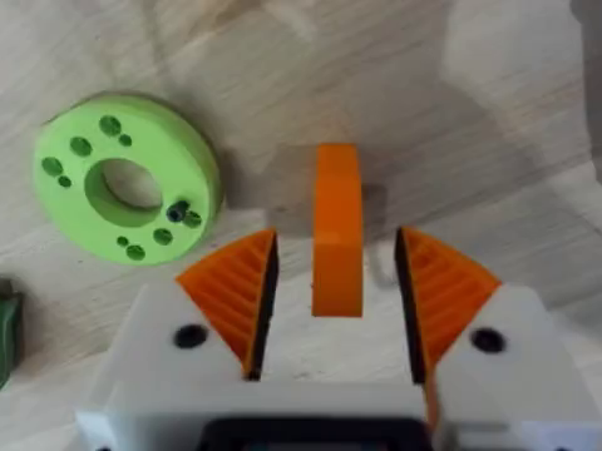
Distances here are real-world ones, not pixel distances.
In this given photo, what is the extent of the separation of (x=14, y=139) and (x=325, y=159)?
0.529ft

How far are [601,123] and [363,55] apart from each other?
4.88 inches

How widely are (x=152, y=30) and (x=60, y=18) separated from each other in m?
0.041

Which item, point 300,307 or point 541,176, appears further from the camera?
point 300,307

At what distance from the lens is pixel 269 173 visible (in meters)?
0.243

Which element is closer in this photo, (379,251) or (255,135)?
(255,135)

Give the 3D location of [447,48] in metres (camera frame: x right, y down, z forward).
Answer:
(0.067, -0.082, 0.207)

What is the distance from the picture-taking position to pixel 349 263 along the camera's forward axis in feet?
0.577

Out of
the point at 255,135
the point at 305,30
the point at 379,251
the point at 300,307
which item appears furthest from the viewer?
the point at 300,307

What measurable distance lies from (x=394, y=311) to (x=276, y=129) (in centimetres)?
13.4

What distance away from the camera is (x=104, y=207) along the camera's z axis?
0.795 ft

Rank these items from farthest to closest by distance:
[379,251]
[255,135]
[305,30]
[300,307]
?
[300,307], [379,251], [255,135], [305,30]

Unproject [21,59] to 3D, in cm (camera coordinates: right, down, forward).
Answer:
(-13.1, -7.8, 22.2)

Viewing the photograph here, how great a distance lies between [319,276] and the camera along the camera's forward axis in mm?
176

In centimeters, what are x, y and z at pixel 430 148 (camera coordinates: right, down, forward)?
(6.6, -4.0, 23.1)

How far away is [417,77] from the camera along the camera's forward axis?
0.214 m

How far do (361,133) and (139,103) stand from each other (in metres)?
0.107

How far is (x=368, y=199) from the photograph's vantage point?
24.7cm

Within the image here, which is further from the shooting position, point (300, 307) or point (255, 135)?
point (300, 307)

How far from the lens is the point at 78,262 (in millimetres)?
278

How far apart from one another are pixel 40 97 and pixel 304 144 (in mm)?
130

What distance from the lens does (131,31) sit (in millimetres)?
213

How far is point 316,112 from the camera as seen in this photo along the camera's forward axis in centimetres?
22.6
